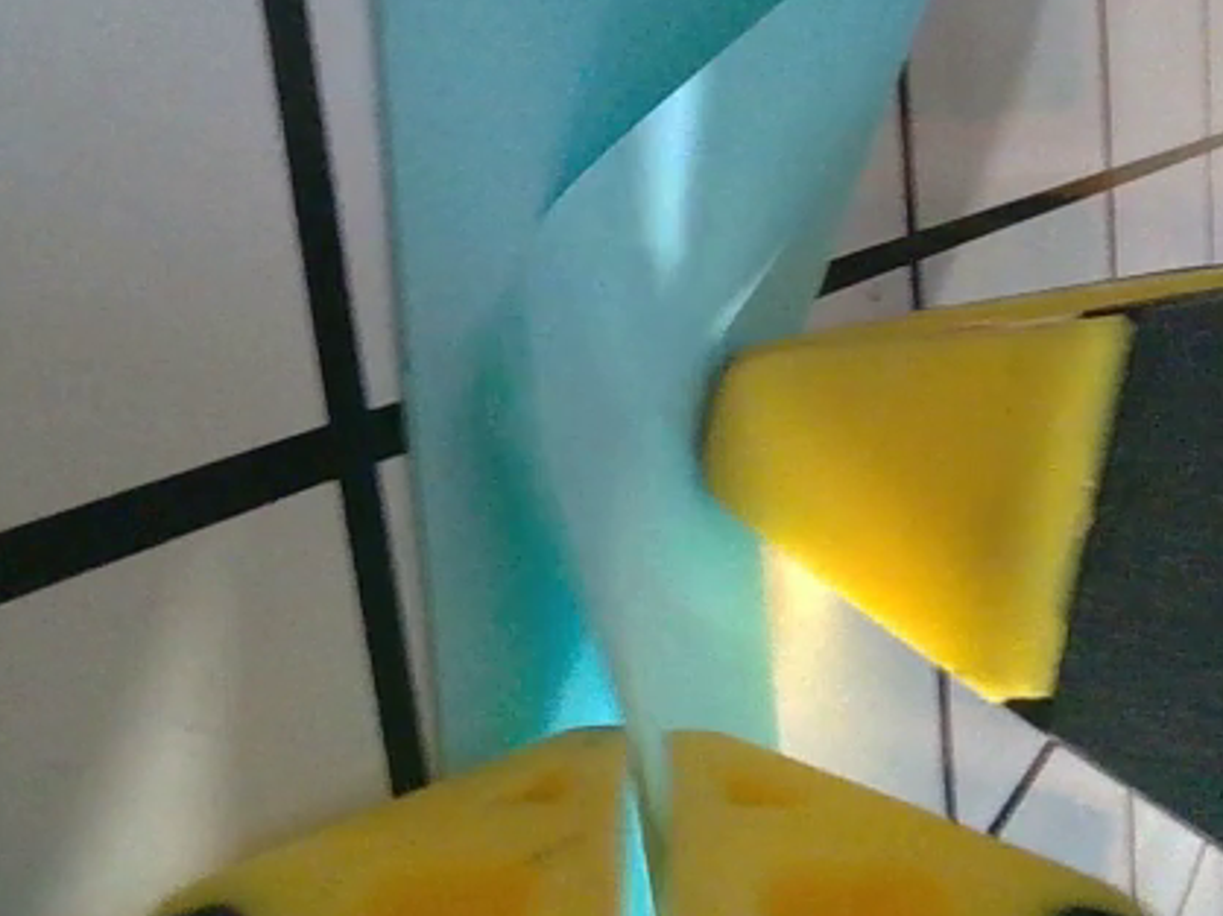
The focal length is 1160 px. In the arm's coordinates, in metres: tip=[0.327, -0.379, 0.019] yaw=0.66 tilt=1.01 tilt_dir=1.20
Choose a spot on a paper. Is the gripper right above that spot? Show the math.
Paper: at (569, 7)
Spot straight below the gripper: (531, 756)
Error right in the picture ~ 0.004 m
Error up in the picture ~ 0.065 m
Picture right, in the arm's axes = (cos(yaw), sin(yaw)) = (cos(0.66), sin(0.66)) = (0.790, 0.613)
Picture up, in the arm's axes = (-sin(yaw), cos(yaw)) = (-0.613, 0.790)
Move = error right * picture right + error up * picture up = 0.004 * (0.790, 0.613) + 0.065 * (-0.613, 0.790) = (-0.037, 0.054) m
Target = tip + move = (0.327, -0.379) + (-0.037, 0.054) = (0.290, -0.325) m
Distance to move = sqrt((-0.037)**2 + 0.054**2) = 0.065 m
Lined up (within 0.02 m)? 0.065 >= 0.02, so no
